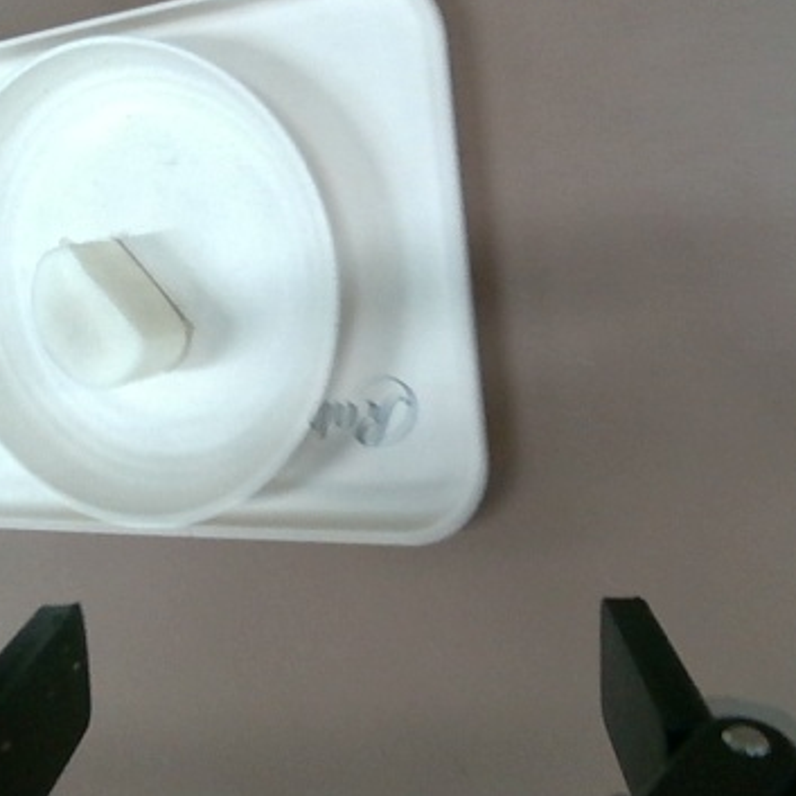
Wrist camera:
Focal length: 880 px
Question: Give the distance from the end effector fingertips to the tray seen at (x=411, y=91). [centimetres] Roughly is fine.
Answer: About 21 centimetres.

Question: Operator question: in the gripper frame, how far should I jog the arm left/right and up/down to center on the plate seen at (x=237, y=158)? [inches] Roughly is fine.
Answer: 2 inches to the left; 4 inches up.

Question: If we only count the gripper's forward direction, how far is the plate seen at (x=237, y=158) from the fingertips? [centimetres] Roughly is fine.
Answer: About 20 centimetres.

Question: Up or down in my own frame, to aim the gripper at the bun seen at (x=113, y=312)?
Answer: Up.

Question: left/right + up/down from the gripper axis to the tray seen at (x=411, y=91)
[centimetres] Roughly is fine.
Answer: 2 centimetres to the right; 12 centimetres up.

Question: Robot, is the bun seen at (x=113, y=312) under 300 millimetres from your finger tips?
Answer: Yes.

